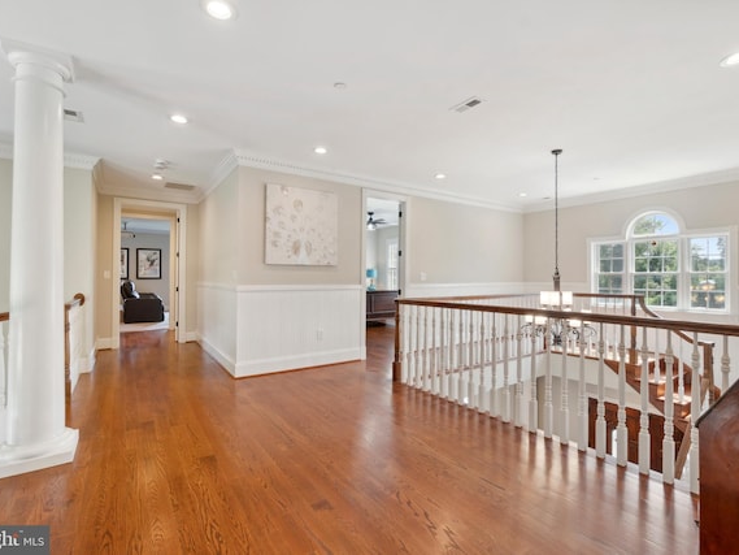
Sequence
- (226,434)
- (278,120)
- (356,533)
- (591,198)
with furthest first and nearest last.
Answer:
(591,198)
(278,120)
(226,434)
(356,533)

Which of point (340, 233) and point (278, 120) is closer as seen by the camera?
point (278, 120)

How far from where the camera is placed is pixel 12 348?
92.7 inches

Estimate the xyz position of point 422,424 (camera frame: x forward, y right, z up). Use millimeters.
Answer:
(2986, 428, -1174)

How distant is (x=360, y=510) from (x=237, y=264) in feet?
10.8

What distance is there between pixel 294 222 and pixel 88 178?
2.54 meters

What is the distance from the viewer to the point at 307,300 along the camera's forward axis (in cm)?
487

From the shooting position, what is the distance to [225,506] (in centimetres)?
194

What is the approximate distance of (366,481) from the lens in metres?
2.16

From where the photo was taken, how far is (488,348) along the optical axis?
17.5ft

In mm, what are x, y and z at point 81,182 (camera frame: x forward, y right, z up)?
(4616, -3510, 1155)

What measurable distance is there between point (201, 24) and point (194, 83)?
0.76m

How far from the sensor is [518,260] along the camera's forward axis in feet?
25.0

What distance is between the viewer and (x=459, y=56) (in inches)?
95.0

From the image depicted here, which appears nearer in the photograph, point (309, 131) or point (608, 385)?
point (309, 131)

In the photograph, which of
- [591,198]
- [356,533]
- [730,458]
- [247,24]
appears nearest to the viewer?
[730,458]

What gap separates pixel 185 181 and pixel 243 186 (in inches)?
74.9

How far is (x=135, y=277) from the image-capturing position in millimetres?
11673

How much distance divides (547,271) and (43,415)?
746 cm

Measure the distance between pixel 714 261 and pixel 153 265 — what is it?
13.6 m

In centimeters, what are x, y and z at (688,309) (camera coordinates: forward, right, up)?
(556, 482, -49)

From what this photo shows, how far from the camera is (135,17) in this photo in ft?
6.85

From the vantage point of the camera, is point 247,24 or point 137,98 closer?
point 247,24
